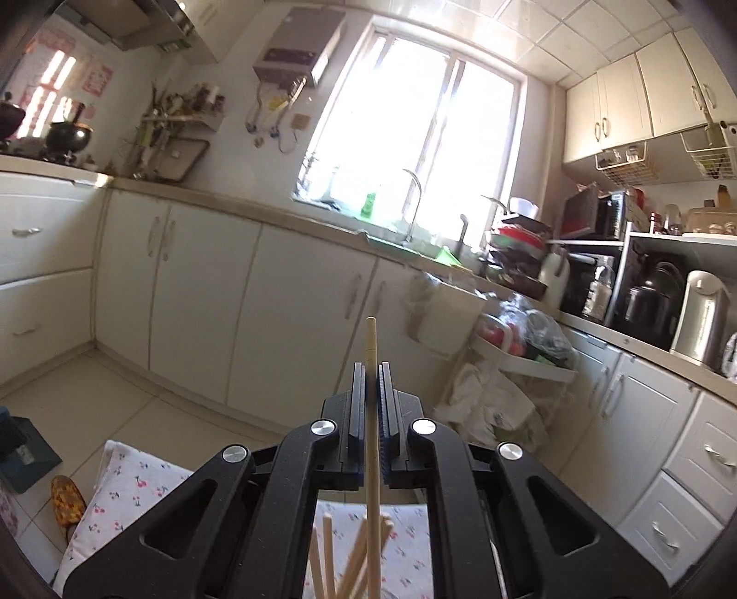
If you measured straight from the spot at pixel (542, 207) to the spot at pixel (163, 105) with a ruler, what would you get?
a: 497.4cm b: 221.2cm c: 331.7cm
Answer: b
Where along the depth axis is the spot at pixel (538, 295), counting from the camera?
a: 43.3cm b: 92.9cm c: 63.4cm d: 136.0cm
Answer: b
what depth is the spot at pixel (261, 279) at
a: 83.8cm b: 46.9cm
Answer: a
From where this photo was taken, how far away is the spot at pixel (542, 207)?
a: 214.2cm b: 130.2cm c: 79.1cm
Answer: b
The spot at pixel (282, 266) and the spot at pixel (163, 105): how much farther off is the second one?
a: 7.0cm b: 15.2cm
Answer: b
